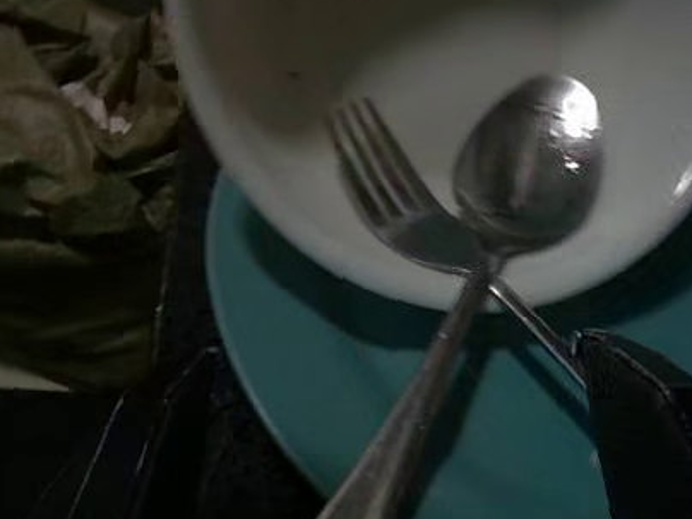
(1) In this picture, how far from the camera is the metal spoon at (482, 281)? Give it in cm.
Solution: 16
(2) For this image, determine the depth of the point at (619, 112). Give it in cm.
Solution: 19
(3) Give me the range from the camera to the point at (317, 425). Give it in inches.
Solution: 6
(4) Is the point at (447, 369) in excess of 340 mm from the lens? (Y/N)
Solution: N
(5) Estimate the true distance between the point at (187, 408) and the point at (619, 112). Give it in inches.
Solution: 6
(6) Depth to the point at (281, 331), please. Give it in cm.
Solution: 16
